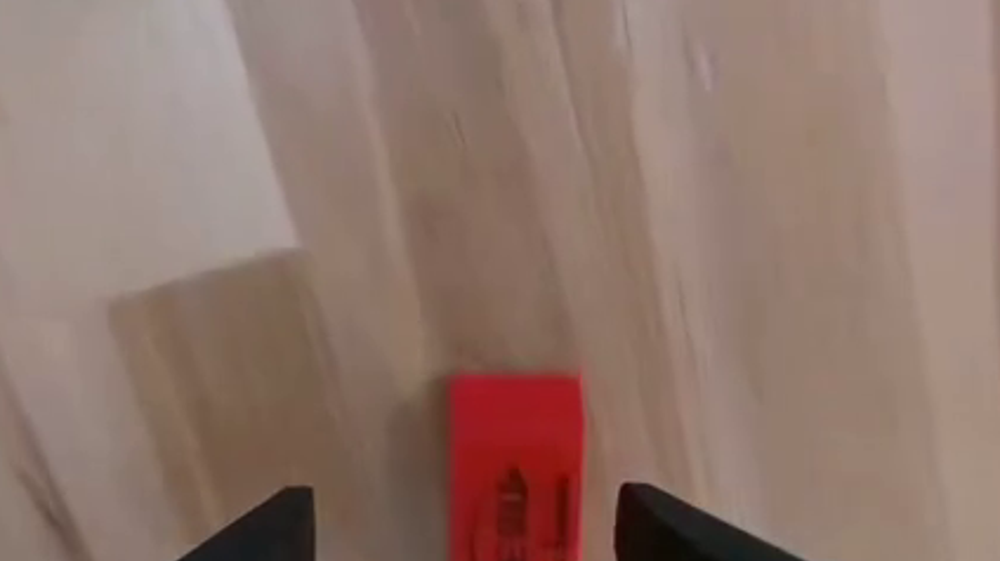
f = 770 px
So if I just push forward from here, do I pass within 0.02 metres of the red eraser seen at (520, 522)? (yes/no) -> Yes
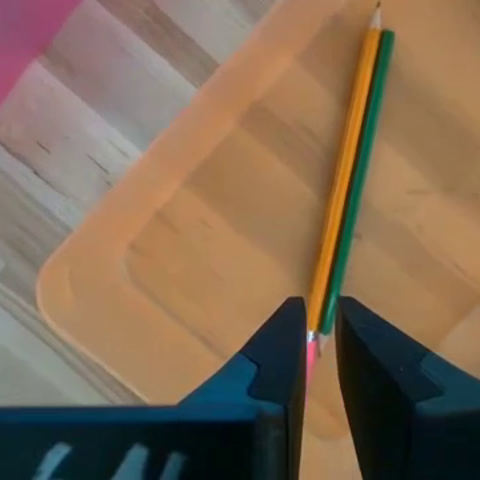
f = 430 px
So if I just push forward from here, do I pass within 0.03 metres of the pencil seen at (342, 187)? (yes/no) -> Yes
